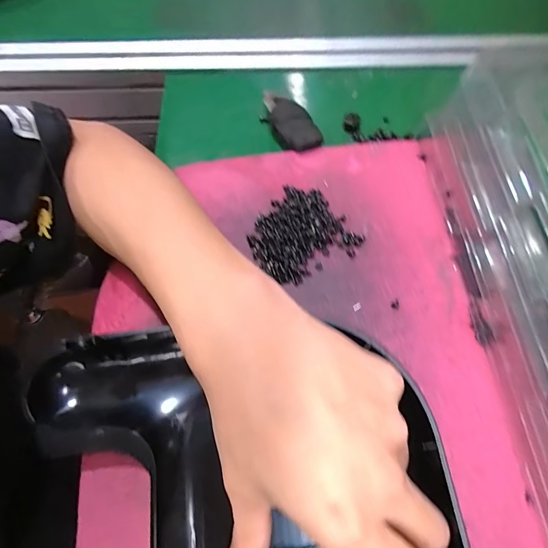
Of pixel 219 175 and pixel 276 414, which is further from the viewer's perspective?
pixel 219 175

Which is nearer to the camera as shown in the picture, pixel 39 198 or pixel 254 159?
pixel 39 198

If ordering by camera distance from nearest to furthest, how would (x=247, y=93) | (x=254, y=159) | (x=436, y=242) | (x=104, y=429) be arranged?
(x=104, y=429) → (x=436, y=242) → (x=254, y=159) → (x=247, y=93)

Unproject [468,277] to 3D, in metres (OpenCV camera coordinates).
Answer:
(0.131, 0.002, 0.245)

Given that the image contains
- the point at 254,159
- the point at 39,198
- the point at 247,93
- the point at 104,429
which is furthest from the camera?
the point at 247,93

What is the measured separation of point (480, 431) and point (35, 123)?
336 mm

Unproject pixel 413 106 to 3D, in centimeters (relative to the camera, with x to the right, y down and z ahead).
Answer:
(12.4, -15.0, 32.4)

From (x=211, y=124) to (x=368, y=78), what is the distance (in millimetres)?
150

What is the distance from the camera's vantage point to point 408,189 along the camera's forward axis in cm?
27.8

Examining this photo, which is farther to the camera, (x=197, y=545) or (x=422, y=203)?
(x=422, y=203)

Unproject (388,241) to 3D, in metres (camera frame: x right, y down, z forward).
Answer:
(0.082, -0.023, 0.259)

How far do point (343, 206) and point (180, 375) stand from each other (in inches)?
6.48

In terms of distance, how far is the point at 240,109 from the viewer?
0.32 m

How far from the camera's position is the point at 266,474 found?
0.482ft

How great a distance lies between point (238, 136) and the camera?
317 mm

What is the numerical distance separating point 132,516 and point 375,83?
37.2 cm

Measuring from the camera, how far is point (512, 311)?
212mm

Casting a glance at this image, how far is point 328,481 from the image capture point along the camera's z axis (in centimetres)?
13.8

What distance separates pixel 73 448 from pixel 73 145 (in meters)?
0.19

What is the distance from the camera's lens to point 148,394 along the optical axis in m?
0.21

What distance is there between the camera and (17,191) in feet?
0.71

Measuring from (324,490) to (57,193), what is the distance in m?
0.23

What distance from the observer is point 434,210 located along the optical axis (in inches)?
10.73
